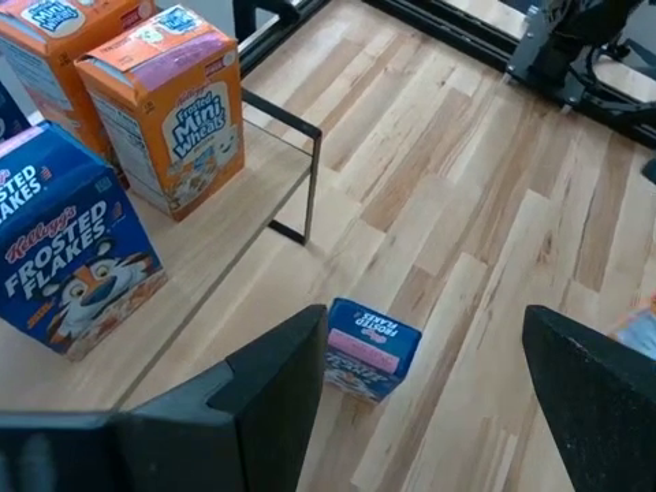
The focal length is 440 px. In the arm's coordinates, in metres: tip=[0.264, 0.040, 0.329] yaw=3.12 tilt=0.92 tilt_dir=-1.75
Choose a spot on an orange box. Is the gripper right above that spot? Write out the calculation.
Orange box: pixel (161, 74)
Going straight down, the gripper lands at: (328, 467)
Error right in the picture ≈ -0.116 m
Error up in the picture ≈ 0.152 m
Picture right, in the arm's axes = (cos(yaw), sin(yaw)) = (cos(3.12), sin(3.12)) = (-1.000, 0.022)
Picture up, in the arm's axes = (-sin(yaw), cos(yaw)) = (-0.022, -1.000)
Move = error right · picture right + error up · picture up = -0.116 · (-1.000, 0.022) + 0.152 · (-0.022, -1.000) = (0.113, -0.155) m
Target = tip + move = (0.264, 0.040) + (0.113, -0.155) = (0.377, -0.115) m
Length of the move = √(0.113² + (-0.155)²) = 0.192 m
Lined up (within 0.02 m)? 0.192 ≥ 0.02, so no
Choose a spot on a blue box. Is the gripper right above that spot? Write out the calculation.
Blue box: pixel (371, 340)
Going straight down, the gripper lands at: (328, 467)
Error right in the picture ≈ 0.016 m
Error up in the picture ≈ 0.073 m
Picture right, in the arm's axes = (cos(yaw), sin(yaw)) = (cos(3.12), sin(3.12)) = (-1.000, 0.022)
Picture up, in the arm's axes = (-sin(yaw), cos(yaw)) = (-0.022, -1.000)
Move = error right · picture right + error up · picture up = 0.016 · (-1.000, 0.022) + 0.073 · (-0.022, -1.000) = (-0.018, -0.073) m
Target = tip + move = (0.264, 0.040) + (-0.018, -0.073) = (0.246, -0.033) m
Length of the move = √((-0.018)² + (-0.073)²) = 0.075 m
Lined up (within 0.02 m)? 0.075 ≥ 0.02, so no
